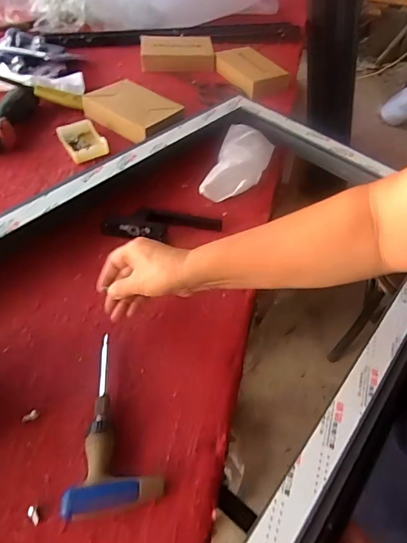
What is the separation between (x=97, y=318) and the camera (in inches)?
21.54

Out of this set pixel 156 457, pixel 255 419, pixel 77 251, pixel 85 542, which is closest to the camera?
pixel 85 542

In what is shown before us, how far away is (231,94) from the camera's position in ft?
3.094

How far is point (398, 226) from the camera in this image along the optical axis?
329 mm

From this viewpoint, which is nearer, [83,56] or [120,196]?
[120,196]

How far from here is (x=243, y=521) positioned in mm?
470

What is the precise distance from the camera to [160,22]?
1.241m

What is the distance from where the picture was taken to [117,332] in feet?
1.745

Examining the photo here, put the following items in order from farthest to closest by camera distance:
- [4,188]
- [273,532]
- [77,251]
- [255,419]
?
[255,419] > [4,188] > [77,251] > [273,532]

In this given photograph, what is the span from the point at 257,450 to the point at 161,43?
1.191 m

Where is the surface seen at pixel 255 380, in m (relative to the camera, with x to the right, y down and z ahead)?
(0.184, 0.341, 1.342)

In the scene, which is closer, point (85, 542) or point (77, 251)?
point (85, 542)

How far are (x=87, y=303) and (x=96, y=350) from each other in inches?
3.00

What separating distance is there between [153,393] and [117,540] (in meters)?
0.134

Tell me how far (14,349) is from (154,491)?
238 mm

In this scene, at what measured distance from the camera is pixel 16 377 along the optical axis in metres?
0.507

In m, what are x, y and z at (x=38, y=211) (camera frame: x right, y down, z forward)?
(-0.227, -0.092, 0.585)

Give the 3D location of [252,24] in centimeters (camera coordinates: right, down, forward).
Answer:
(16.5, -82.2, 119.9)

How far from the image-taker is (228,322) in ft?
1.719

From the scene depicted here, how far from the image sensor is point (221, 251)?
0.426m

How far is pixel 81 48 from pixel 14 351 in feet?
2.919

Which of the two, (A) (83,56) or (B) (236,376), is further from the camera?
(A) (83,56)

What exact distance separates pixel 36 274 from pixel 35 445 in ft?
0.716
